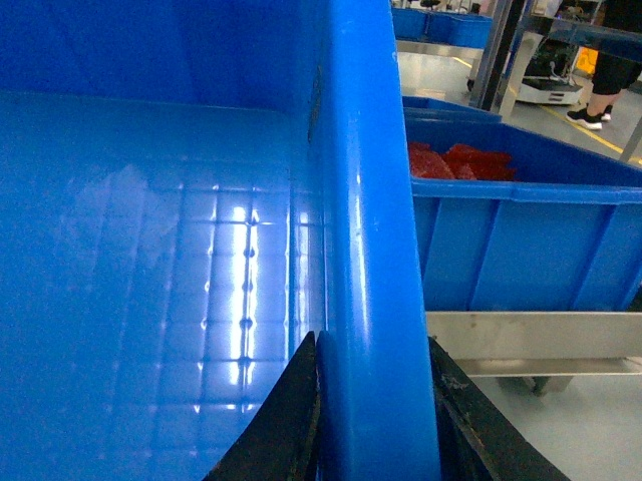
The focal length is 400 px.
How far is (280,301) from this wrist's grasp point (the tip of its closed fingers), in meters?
0.136

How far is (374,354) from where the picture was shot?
0.229 feet

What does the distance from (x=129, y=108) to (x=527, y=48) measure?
1190 millimetres

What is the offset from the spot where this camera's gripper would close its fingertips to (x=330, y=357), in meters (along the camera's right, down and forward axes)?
(-0.008, -0.002, -0.024)

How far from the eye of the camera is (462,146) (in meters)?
0.871

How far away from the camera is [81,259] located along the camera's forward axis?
0.744 feet

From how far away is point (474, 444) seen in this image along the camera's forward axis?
6.8cm

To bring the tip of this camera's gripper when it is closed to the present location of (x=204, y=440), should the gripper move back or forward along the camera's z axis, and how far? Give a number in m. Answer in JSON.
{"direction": "forward", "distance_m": 0.100}

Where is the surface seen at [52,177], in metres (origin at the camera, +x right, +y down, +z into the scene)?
(-0.166, -0.043, 0.240)

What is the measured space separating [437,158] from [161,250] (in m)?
0.698

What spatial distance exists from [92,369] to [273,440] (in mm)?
183

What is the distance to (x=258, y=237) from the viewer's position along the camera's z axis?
243 millimetres

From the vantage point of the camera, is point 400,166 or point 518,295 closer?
point 400,166

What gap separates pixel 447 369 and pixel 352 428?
2.7cm

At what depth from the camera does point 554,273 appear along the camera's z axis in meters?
0.478

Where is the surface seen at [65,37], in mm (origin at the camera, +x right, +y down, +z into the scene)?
(-163, -132, 249)

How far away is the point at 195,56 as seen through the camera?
25.8 cm

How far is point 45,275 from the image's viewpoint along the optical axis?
0.221 metres

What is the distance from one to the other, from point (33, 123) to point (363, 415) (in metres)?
0.294

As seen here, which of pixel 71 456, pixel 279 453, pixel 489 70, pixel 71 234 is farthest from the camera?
pixel 489 70

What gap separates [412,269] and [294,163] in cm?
20.9

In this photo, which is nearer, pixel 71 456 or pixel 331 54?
pixel 331 54

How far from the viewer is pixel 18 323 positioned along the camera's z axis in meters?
0.209

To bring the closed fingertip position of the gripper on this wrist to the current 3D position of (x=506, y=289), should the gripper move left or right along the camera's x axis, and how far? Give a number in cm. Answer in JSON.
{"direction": "right", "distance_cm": 20.6}

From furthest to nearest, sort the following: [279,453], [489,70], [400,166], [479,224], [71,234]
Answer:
[489,70] → [479,224] → [71,234] → [400,166] → [279,453]

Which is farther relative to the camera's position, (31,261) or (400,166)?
(31,261)

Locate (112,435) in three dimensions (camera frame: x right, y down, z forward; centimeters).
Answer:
(-10.6, 9.2, 19.6)
